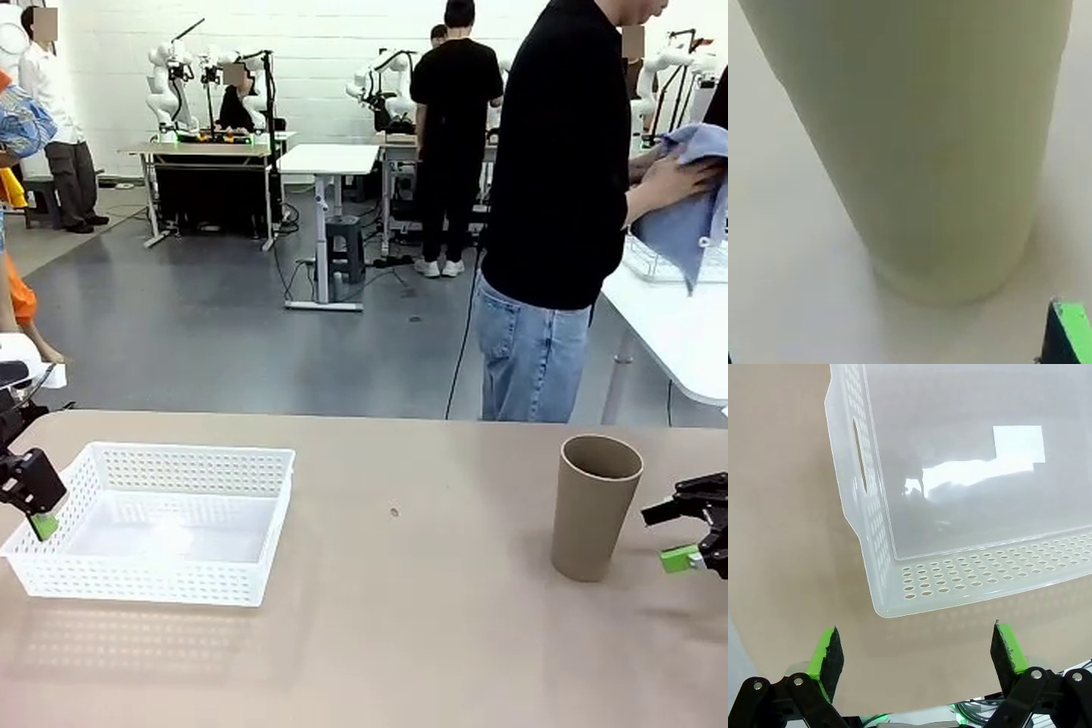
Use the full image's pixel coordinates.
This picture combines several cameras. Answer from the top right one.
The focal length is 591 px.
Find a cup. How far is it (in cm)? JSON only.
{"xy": [913, 60], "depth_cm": 11.4}
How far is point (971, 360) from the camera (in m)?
0.202
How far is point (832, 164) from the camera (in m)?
0.161
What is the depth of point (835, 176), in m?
0.169
